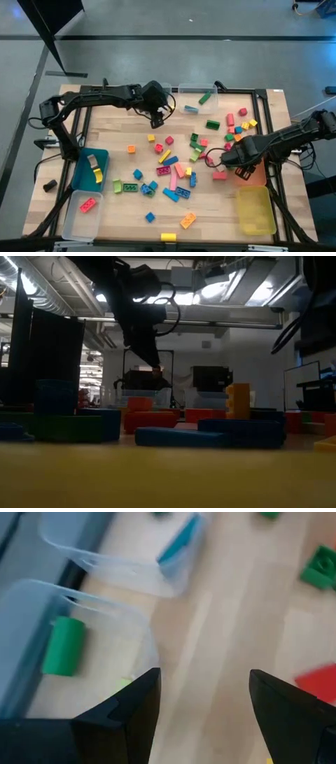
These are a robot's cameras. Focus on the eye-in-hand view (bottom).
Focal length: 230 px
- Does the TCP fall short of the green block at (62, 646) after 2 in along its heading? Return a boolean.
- true
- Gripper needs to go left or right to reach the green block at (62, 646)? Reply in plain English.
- It's left for the green block at (62, 646).
